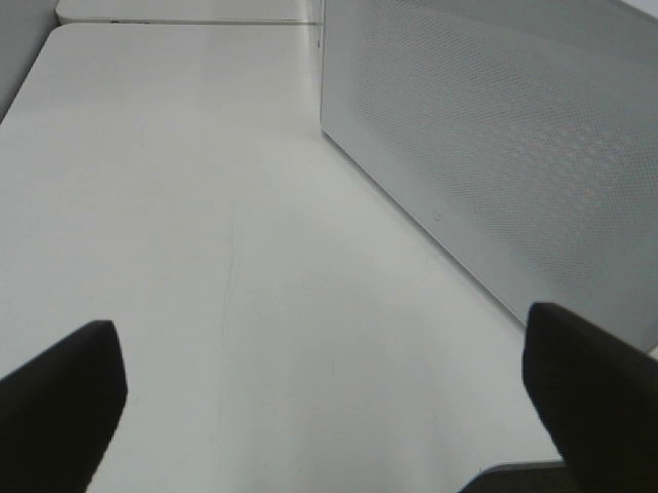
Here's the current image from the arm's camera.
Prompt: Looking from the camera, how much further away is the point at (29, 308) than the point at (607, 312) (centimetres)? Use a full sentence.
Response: The extra depth of the point at (29, 308) over the point at (607, 312) is 8.7 cm.

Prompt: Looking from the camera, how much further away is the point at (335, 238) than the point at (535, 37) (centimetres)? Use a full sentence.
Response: The extra depth of the point at (335, 238) over the point at (535, 37) is 17.5 cm.

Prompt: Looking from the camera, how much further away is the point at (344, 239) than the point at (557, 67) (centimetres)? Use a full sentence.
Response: The extra depth of the point at (344, 239) over the point at (557, 67) is 17.9 cm.

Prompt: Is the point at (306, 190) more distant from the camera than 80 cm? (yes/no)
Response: no

